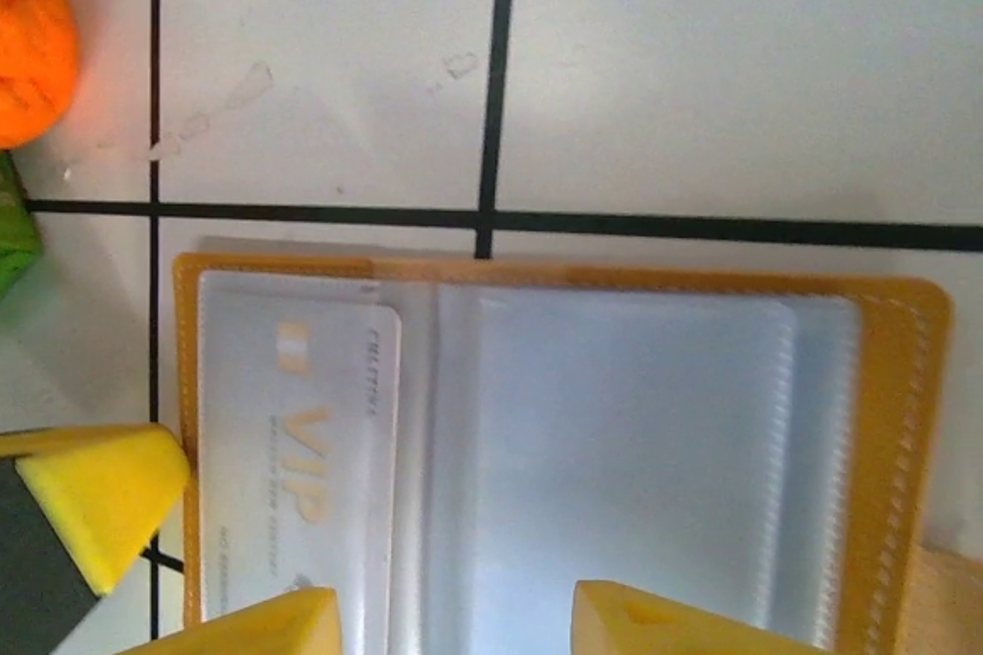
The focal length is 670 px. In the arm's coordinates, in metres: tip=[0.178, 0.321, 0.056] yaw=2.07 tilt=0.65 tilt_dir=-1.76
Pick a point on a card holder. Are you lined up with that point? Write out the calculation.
Card holder: pixel (890, 472)
Where the gripper would land, going straight down: (552, 545)
Error right in the image ≈ 0.052 m
Error up in the image ≈ 0.018 m
Image right, in the arm's axes = (cos(yaw), sin(yaw)) = (cos(2.07), sin(2.07)) = (-0.479, 0.878)
Image up, in the arm's axes = (-sin(yaw), cos(yaw)) = (-0.878, -0.479)
Move = error right × image right + error up × image up = 0.052 × (-0.479, 0.878) + 0.018 × (-0.878, -0.479) = (-0.041, 0.037) m
New position = tip + move = (0.178, 0.321) + (-0.041, 0.037) = (0.137, 0.358) m
Length of the move = √((-0.041)² + 0.037²) = 0.055 m
Lined up (within 0.02 m)? 0.055 ≥ 0.02, so no
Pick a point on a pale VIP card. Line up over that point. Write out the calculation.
Pale VIP card: pixel (305, 472)
Where the gripper would land, going straight down: (552, 545)
Error right in the image ≈ -0.059 m
Error up in the image ≈ 0.009 m
Image right, in the arm's axes = (cos(yaw), sin(yaw)) = (cos(2.07), sin(2.07)) = (-0.479, 0.878)
Image up, in the arm's axes = (-sin(yaw), cos(yaw)) = (-0.878, -0.479)
Move = error right × image right + error up × image up = -0.059 × (-0.479, 0.878) + 0.009 × (-0.878, -0.479) = (0.020, -0.056) m
New position = tip + move = (0.178, 0.321) + (0.020, -0.056) = (0.198, 0.265) m
Length of the move = √(0.020² + (-0.056)²) = 0.059 m
Lined up already (within 0.02 m)? 0.059 ≥ 0.02, so no
